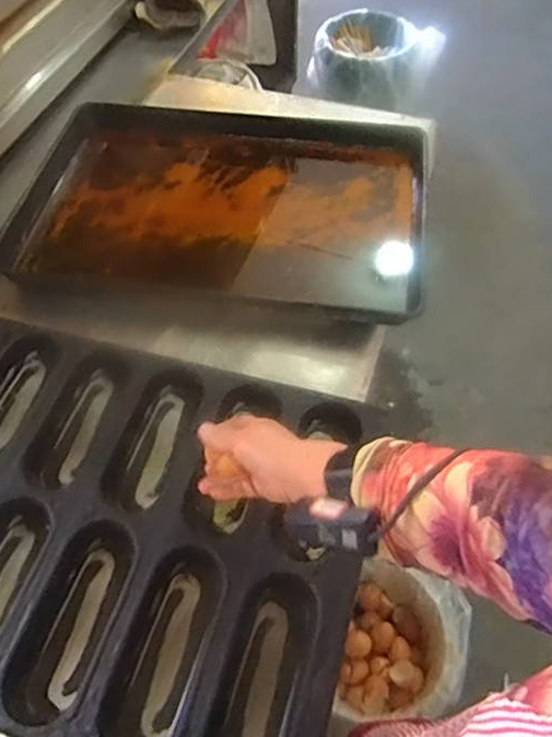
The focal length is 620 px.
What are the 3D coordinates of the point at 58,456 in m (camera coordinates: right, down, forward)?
(-0.254, 0.102, 0.731)

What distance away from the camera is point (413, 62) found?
6.396ft

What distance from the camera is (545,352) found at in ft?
6.01

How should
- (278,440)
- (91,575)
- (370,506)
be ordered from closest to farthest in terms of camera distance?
(370,506) < (278,440) < (91,575)

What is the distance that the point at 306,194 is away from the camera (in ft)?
3.23

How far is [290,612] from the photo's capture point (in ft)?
2.08

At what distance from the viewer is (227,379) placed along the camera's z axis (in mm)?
741

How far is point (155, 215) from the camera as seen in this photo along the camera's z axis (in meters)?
0.96

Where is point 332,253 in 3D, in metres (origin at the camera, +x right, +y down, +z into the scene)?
(0.082, -0.168, 0.888)

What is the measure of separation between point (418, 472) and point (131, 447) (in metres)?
0.40

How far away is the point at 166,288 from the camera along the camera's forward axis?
2.924ft

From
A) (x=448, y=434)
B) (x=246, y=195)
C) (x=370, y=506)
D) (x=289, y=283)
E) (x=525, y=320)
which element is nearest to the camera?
(x=370, y=506)

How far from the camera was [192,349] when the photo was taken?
0.84m

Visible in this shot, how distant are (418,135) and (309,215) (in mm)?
235

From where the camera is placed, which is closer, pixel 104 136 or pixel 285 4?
pixel 104 136

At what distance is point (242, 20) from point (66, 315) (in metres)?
1.58

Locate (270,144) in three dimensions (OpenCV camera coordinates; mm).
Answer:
(-10, -392, 1061)

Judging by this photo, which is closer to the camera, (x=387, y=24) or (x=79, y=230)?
(x=79, y=230)

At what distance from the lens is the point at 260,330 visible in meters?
0.84

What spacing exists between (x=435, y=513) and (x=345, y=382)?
0.37 m

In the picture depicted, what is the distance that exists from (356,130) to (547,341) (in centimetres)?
110.7

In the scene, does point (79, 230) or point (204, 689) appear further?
point (79, 230)

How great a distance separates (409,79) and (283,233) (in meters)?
1.35
